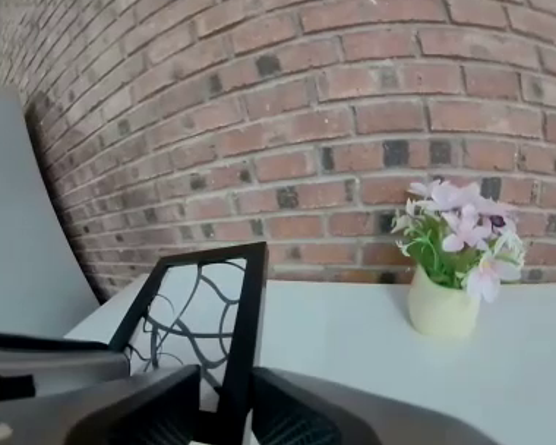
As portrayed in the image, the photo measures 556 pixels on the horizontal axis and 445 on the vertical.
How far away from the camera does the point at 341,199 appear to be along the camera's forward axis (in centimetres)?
39.4

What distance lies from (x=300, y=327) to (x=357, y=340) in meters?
0.086

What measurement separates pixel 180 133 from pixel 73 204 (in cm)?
53.6

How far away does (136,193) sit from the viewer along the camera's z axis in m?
0.490

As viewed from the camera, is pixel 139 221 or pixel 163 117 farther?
pixel 139 221

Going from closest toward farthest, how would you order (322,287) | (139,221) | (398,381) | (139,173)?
(398,381)
(322,287)
(139,173)
(139,221)

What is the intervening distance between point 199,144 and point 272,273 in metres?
0.308

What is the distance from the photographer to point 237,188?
0.431 meters

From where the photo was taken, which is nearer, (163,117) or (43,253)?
(163,117)

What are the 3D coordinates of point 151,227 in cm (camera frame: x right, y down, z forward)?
(-32.8, 0.5, 51.8)

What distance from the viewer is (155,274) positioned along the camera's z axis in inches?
6.61

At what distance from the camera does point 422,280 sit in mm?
291

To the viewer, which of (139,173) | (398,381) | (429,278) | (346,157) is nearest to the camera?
(398,381)

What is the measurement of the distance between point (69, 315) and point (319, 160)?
89.9cm

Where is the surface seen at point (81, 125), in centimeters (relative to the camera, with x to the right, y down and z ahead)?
(-52.1, -30.1, 45.2)

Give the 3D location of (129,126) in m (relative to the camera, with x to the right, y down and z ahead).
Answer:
(-0.327, -0.237, 0.428)

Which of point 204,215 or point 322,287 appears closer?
point 322,287

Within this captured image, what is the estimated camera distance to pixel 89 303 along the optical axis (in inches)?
23.49

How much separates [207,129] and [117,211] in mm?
370

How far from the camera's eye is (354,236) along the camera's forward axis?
0.410 metres

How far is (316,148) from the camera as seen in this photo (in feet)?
1.231

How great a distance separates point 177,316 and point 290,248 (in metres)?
0.331

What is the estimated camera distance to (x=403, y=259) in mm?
401
